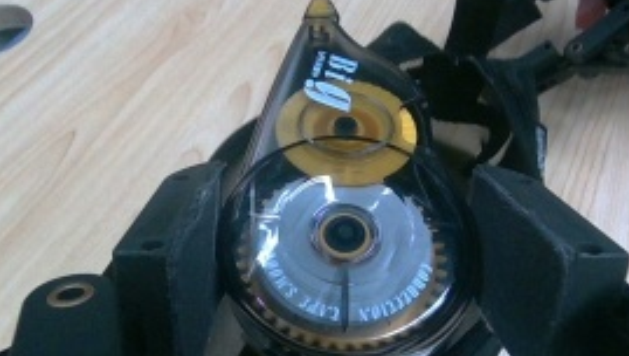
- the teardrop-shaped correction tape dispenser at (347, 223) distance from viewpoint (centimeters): 8.8
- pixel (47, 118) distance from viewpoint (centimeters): 26.0
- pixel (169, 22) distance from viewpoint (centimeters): 30.6
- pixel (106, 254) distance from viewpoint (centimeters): 21.3
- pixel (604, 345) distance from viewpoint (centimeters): 7.1
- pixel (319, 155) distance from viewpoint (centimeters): 9.2
